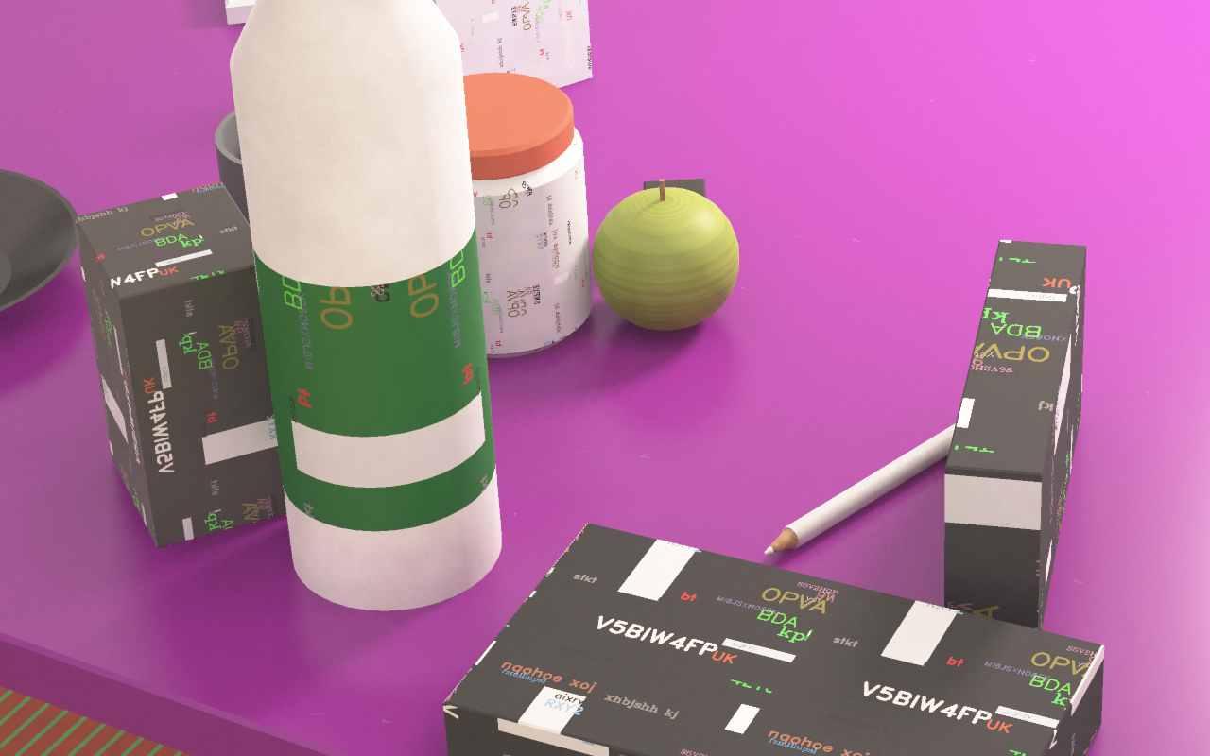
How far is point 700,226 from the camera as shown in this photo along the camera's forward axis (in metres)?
1.48

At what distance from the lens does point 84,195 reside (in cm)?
164.9

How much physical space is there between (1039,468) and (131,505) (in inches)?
15.91

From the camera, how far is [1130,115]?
166.2 cm

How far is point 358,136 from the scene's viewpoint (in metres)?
1.23

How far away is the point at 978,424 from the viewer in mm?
1282

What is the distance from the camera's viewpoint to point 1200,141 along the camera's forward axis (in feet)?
5.37

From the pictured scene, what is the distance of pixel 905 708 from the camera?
1.21 m

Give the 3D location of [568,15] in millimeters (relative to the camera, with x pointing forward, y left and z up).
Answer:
(1698, 19, 187)

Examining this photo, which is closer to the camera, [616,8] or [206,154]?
[206,154]

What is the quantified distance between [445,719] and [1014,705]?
0.694 feet

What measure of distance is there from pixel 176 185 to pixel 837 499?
1.445ft

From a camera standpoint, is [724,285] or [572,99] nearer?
[724,285]

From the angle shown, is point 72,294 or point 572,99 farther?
point 572,99

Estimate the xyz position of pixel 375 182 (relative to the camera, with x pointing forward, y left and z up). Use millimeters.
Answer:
(1238, 86, 73)

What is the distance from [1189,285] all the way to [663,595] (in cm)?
37.1

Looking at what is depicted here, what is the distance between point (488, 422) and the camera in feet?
4.39
